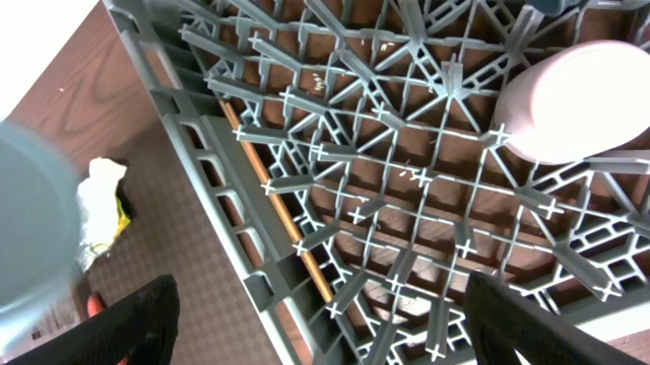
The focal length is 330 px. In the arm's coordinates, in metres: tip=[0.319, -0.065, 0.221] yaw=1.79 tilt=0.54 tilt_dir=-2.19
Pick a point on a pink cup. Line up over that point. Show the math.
Pink cup: pixel (569, 101)
Spot straight below the gripper: (411, 214)
Gap right in the image ≈ 0.091 m
Gap up in the image ≈ 0.075 m
Image right, in the arm's axes = (cos(yaw), sin(yaw)) = (cos(1.79), sin(1.79)) = (-0.217, 0.976)
Image up, in the arm's axes = (-sin(yaw), cos(yaw)) = (-0.976, -0.217)
Move = gap right × image right + gap up × image up = 0.091 × (-0.217, 0.976) + 0.075 × (-0.976, -0.217) = (-0.093, 0.073) m
New position = tip + move = (0.319, -0.065) + (-0.093, 0.073) = (0.226, 0.008) m
Length of the move = √((-0.093)² + 0.073²) = 0.118 m
Lined up already (within 0.02 m)? 0.118 ≥ 0.02, so no
